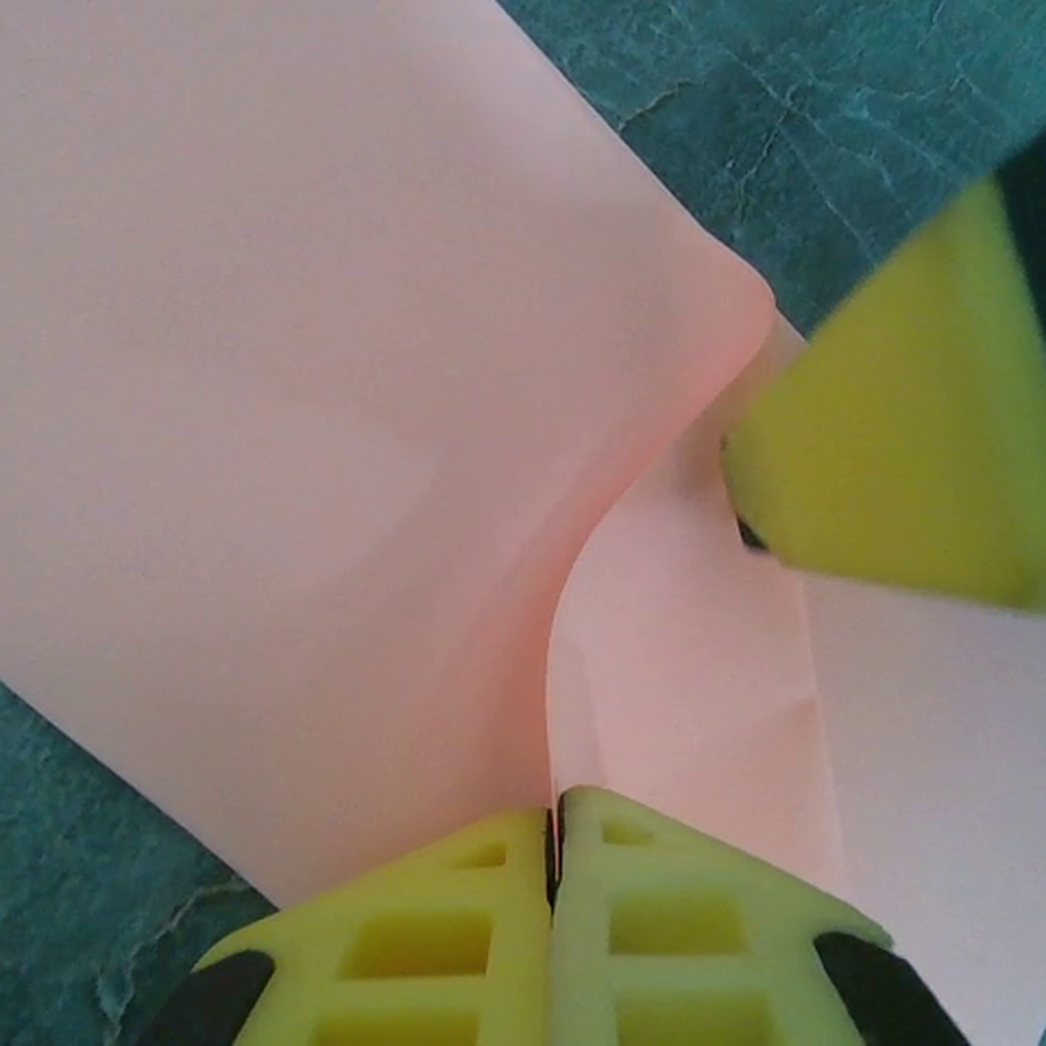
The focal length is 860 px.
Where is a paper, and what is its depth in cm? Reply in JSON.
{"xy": [290, 332], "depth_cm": 9.4}
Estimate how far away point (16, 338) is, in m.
0.09
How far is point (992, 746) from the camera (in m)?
0.12
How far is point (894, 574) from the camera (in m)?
0.08
